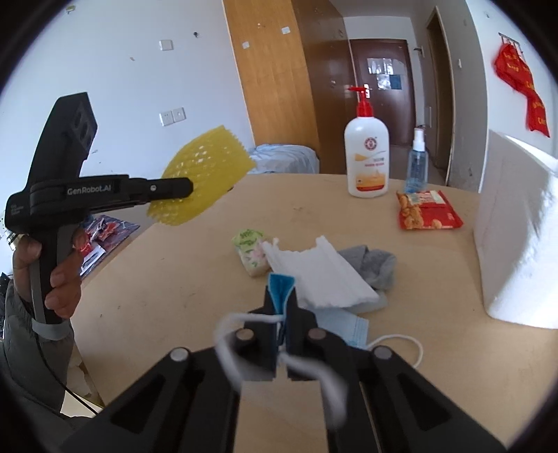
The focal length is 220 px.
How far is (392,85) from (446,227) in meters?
3.837

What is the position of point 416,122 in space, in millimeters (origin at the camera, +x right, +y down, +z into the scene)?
(2391, -2009, 2755)

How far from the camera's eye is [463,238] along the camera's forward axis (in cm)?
23.0

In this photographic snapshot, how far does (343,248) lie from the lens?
0.271m

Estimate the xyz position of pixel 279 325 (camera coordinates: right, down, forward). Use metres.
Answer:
(0.000, 0.039, 0.088)

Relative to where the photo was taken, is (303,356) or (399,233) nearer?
(303,356)

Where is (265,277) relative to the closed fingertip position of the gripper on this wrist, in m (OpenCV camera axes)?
(-0.018, 0.013, 0.128)

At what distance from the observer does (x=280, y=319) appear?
3.58 inches

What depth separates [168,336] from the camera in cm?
20.3

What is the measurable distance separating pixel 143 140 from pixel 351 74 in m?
3.221

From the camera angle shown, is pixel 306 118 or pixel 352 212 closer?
pixel 352 212

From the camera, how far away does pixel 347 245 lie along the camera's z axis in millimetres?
277

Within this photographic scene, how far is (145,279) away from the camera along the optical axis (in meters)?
0.293

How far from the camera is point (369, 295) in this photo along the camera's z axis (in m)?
0.166

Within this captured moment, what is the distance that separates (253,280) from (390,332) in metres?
0.167

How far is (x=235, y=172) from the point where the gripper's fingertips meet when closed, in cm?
12.2

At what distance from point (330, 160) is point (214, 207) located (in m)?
1.623

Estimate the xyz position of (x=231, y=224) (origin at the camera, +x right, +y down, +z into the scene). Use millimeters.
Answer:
(-87, -24, 380)

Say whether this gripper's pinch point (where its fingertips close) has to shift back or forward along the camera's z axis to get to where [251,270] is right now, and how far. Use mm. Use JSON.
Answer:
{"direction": "forward", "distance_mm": 123}

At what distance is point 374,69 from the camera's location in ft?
8.241

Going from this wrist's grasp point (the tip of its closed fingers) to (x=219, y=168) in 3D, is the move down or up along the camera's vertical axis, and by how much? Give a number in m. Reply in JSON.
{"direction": "up", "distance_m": 0.099}

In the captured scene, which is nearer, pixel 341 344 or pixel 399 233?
pixel 341 344

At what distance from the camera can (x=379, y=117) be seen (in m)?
3.048

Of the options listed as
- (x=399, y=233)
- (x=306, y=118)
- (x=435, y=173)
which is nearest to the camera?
(x=399, y=233)

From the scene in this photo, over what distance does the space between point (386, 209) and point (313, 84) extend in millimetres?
1457

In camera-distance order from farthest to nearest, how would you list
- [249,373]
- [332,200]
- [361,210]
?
[332,200], [361,210], [249,373]

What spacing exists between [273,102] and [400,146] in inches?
108.30
